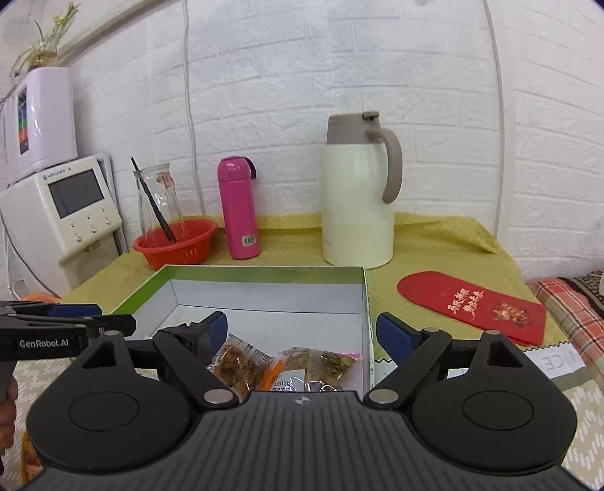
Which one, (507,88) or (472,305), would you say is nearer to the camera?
(472,305)

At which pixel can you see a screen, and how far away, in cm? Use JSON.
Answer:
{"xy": [72, 203], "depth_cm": 50.5}

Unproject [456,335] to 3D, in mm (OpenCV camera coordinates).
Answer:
(178, 105, 281)

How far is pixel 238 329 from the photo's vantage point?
335 millimetres

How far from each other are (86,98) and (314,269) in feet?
2.720

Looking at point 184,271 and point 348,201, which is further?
point 348,201

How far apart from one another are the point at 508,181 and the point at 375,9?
0.436 m

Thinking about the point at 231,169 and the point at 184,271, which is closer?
the point at 184,271

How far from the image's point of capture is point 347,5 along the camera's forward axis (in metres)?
0.396

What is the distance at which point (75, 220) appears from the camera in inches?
19.95

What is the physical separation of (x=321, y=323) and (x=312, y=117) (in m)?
0.381

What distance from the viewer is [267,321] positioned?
346 mm

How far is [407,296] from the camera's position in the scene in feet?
1.212

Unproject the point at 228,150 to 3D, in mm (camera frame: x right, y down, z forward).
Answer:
(-157, -199, 559)

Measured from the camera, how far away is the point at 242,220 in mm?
519

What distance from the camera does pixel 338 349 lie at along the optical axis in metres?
0.289

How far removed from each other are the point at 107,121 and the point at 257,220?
1.722 ft

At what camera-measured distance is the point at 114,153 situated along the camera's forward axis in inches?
23.90
